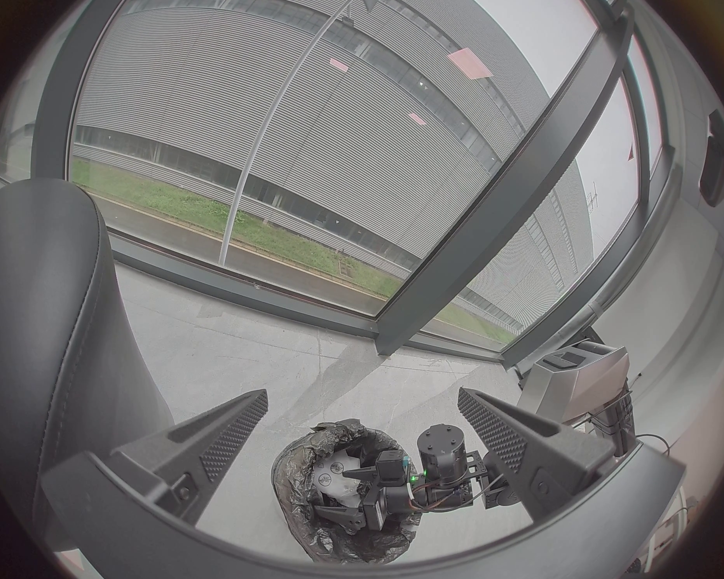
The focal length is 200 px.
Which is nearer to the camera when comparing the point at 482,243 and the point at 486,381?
the point at 482,243

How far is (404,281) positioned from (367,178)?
1.299 feet

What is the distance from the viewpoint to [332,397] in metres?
0.543

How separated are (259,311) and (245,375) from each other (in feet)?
0.720

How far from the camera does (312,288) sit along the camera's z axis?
69.2 cm

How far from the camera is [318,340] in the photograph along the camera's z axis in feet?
2.185

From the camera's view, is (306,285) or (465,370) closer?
(306,285)

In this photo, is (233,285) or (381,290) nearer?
(233,285)

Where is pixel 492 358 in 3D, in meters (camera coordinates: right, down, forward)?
(1.005, 0.522, 1.335)

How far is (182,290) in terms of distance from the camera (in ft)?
1.566

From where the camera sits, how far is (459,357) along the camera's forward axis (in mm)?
1129

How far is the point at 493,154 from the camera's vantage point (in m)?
0.502

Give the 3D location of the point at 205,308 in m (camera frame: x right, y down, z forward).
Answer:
(-0.454, 0.054, 0.493)

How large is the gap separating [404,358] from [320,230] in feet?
2.051

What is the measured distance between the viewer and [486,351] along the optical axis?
1330 millimetres

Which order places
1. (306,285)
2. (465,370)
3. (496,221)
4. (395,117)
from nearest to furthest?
(395,117)
(496,221)
(306,285)
(465,370)

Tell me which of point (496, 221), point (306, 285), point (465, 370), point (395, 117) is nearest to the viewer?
point (395, 117)

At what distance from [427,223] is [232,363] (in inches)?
27.41

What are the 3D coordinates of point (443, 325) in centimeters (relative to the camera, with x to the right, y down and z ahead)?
(43.8, 18.9, 102.6)

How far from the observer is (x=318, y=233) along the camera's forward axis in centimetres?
56.8

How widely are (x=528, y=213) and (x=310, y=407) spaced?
2.770ft

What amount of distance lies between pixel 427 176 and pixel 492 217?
9.52 inches

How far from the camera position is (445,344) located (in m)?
1.044
